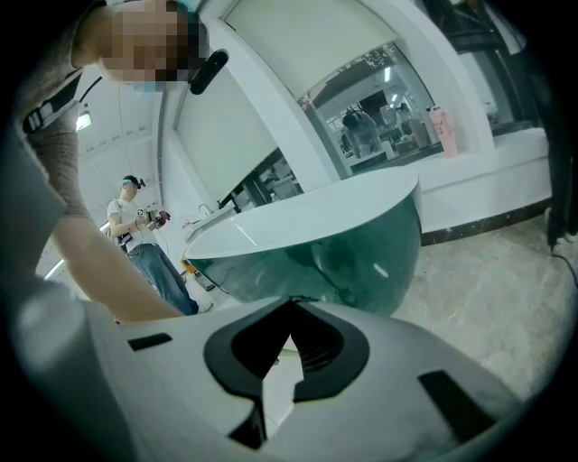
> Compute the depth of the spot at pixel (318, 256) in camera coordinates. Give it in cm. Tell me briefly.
In this image, the depth of the spot at pixel (318, 256) is roughly 27.8 centimeters.
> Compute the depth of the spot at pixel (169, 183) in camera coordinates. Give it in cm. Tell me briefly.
In this image, the depth of the spot at pixel (169, 183) is roughly 237.5 centimeters.
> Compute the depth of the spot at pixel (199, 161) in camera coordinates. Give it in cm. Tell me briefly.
In this image, the depth of the spot at pixel (199, 161) is roughly 161.6 centimeters.
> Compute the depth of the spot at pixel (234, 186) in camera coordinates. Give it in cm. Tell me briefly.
In this image, the depth of the spot at pixel (234, 186) is roughly 148.3 centimeters.
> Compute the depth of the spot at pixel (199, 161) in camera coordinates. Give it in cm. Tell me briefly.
In this image, the depth of the spot at pixel (199, 161) is roughly 162.2 centimeters.
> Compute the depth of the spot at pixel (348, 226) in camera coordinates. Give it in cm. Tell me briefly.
In this image, the depth of the spot at pixel (348, 226) is roughly 22.7 centimeters.
